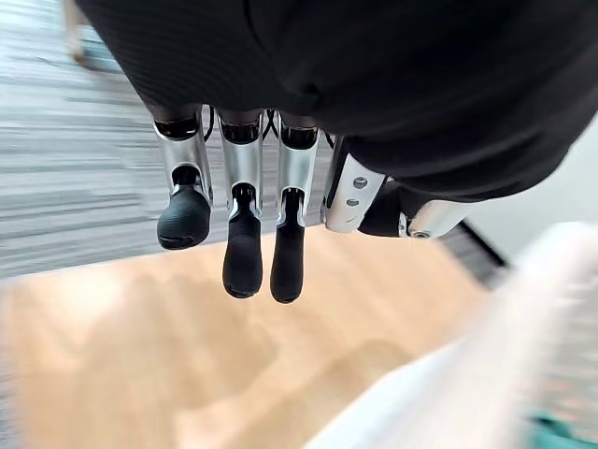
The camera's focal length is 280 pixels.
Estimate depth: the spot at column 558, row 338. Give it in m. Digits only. 0.150
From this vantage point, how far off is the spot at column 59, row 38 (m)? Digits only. 1.187
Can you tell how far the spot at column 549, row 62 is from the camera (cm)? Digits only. 4.3
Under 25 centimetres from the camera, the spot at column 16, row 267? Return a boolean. false
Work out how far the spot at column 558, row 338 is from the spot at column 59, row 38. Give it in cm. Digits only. 179.4
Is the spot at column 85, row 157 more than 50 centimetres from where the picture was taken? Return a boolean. true
